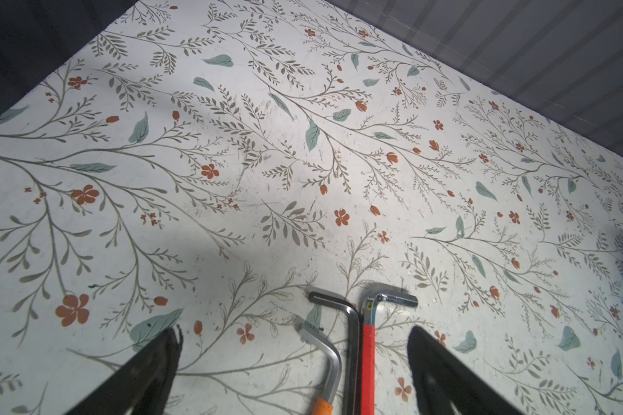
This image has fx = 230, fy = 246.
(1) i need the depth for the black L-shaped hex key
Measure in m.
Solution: 0.186
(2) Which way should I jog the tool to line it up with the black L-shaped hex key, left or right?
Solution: right
